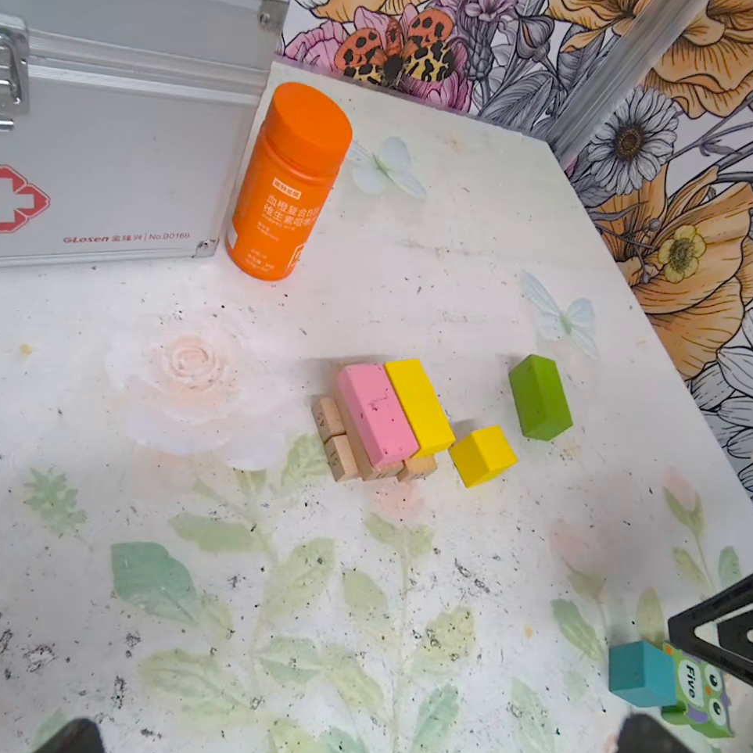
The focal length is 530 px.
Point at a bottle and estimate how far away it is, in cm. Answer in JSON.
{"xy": [301, 146], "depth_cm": 30.2}
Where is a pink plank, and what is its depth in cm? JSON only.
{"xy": [363, 384], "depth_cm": 32.7}
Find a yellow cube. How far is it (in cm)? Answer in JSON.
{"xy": [484, 456], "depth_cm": 37.2}
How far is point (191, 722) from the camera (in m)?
0.248
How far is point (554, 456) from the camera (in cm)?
45.3
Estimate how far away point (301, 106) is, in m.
0.307
